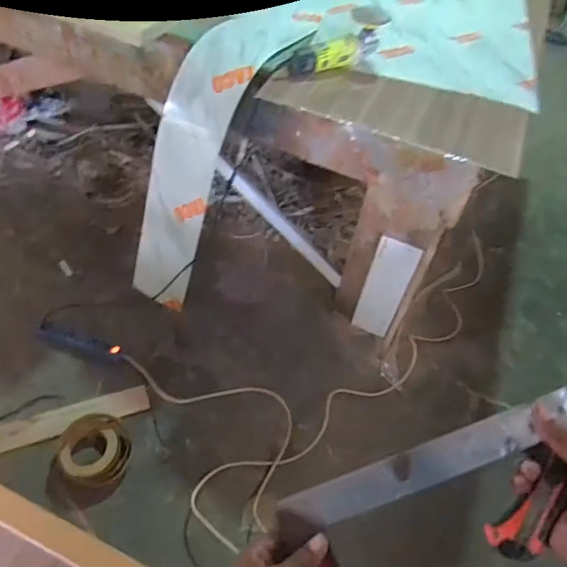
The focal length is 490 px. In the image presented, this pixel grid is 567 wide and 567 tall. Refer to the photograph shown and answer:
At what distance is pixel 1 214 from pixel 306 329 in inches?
50.73

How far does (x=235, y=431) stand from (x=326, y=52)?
1.087m

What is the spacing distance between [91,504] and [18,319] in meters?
0.724

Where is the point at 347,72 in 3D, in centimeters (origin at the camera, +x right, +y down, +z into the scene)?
(17.4, -57.1, 133.5)

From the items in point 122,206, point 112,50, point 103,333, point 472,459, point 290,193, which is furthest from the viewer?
point 290,193

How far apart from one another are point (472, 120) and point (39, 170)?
6.316ft

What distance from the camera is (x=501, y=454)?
1.520ft

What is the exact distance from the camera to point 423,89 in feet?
4.007

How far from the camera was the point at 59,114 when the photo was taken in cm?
236.8

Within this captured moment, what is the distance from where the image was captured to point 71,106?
2416 millimetres

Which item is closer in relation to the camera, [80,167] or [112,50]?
[112,50]

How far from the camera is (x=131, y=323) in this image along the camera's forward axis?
1667 mm

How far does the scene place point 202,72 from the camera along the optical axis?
49.68 inches

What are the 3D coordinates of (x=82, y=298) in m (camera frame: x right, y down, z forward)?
(-0.717, 0.055, 1.765)

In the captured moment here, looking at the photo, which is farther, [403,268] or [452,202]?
[403,268]

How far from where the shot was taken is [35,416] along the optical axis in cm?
138.1

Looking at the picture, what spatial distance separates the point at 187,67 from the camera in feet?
4.229

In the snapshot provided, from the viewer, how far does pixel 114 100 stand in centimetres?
255.2

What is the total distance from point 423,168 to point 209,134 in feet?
1.877

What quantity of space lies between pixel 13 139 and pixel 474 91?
196.4cm

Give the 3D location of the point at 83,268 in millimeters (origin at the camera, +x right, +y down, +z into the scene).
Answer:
(-746, -57, 1842)

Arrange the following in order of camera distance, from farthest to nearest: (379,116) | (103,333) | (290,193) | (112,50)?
1. (290,193)
2. (103,333)
3. (112,50)
4. (379,116)

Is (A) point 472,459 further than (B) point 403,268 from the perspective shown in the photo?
No
